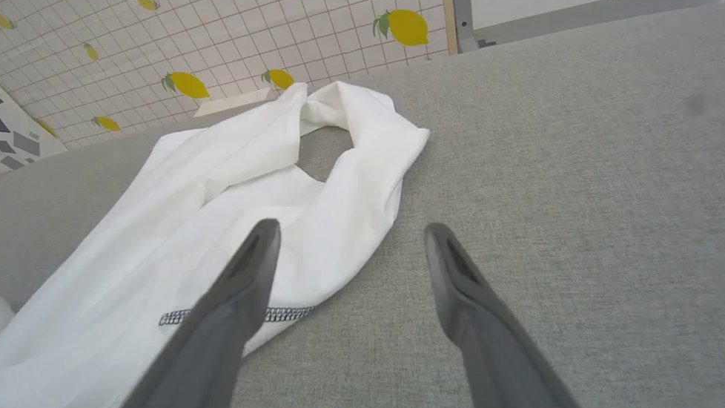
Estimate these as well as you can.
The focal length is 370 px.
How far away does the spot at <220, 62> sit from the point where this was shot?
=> approx. 0.90 meters
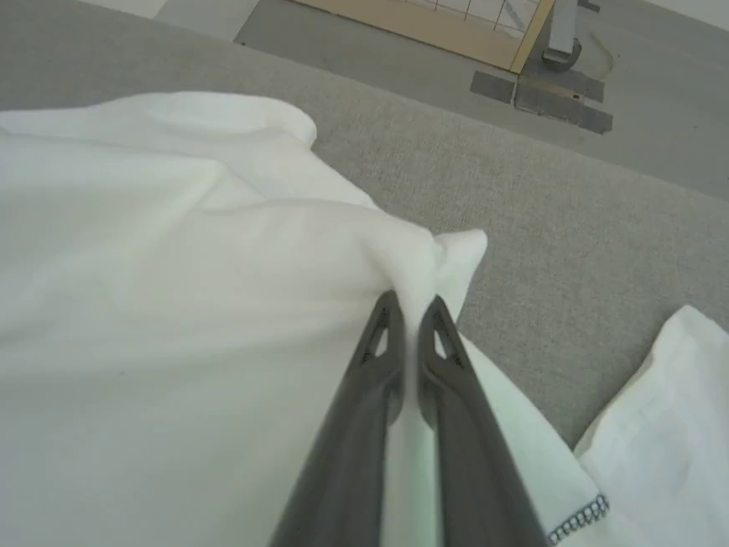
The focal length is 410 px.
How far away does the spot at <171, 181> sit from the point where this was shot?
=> approx. 0.15 meters
